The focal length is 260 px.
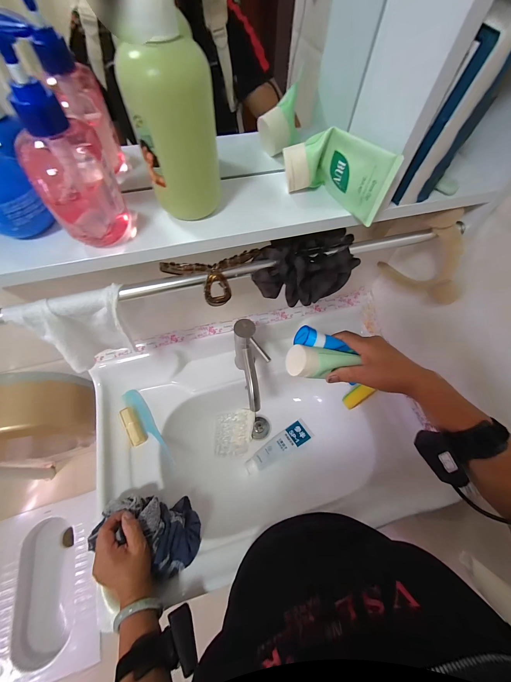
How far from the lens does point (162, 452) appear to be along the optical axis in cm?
57.6

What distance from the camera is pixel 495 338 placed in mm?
389

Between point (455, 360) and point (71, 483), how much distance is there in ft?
5.34

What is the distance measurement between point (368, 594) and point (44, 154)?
0.44m

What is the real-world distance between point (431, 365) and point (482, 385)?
81 mm

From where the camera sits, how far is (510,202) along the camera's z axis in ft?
1.11

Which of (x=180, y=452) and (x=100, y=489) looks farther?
(x=180, y=452)

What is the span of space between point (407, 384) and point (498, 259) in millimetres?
222

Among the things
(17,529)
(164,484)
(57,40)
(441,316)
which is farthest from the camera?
(17,529)

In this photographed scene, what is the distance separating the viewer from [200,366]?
26.68 inches

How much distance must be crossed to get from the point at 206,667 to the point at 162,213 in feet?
1.98

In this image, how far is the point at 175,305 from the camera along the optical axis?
602 millimetres

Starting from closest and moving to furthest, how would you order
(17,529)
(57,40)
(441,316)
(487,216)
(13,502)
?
(57,40)
(487,216)
(441,316)
(17,529)
(13,502)

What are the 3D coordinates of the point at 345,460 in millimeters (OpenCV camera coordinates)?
(226, 297, 644)

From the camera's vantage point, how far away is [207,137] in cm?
23.2

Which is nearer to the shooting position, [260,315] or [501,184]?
[501,184]

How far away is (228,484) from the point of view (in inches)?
24.15

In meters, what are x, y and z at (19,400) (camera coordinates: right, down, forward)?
(-0.530, 0.133, 0.581)

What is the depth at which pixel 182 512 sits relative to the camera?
0.52 meters

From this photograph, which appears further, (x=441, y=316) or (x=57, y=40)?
(x=441, y=316)

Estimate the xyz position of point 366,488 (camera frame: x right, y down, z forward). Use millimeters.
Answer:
(240, 319, 558)

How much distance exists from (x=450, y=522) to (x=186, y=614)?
22.43 inches

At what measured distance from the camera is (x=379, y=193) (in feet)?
0.85
